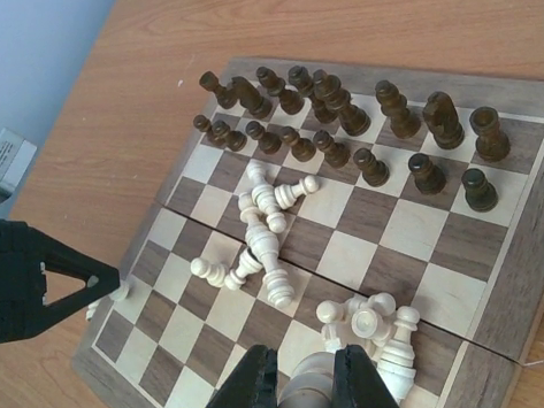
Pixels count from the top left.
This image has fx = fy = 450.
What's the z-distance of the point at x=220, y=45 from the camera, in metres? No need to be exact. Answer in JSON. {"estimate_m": 0.46}
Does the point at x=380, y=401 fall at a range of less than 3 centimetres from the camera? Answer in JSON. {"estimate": false}
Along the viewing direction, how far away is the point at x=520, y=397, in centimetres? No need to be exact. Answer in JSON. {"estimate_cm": 20}
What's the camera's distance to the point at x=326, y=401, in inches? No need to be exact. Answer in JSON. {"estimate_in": 4}
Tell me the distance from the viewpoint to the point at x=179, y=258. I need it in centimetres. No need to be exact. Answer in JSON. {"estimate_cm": 33}
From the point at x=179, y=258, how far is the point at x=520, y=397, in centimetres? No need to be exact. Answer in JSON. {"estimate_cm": 23}
